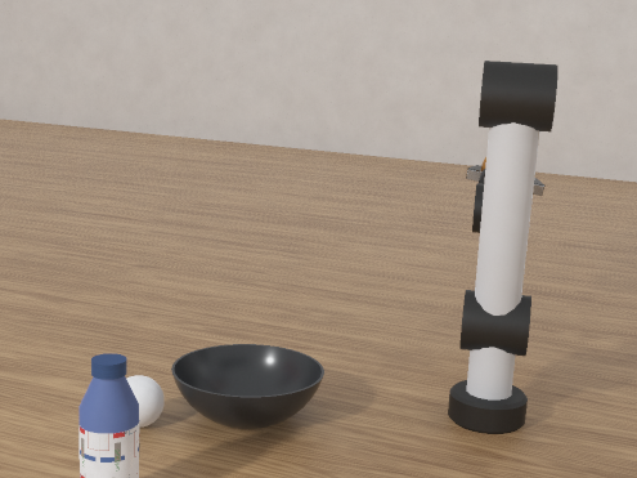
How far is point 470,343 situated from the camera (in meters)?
1.05

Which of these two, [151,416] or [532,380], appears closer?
[151,416]

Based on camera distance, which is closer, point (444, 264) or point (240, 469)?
point (240, 469)

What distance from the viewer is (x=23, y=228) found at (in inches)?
77.43

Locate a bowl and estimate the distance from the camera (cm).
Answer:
(247,379), 113.3 cm

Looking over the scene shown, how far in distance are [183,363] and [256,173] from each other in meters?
1.80

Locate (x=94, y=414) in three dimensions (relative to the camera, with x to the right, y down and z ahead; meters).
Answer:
(-0.190, 0.149, 0.810)

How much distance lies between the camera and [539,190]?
4.871 ft

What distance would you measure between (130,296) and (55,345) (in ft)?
0.83

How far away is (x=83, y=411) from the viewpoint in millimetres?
817

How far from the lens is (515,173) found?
0.98 metres

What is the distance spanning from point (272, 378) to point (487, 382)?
255 mm

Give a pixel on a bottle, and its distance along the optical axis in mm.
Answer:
(108, 443), 814 mm

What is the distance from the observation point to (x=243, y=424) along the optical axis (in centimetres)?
101.4

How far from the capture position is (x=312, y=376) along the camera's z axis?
1.09m

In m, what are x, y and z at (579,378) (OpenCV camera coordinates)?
(0.345, 0.184, 1.247)

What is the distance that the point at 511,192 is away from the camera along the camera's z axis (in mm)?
987

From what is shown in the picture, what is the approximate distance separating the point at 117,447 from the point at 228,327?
0.57 meters
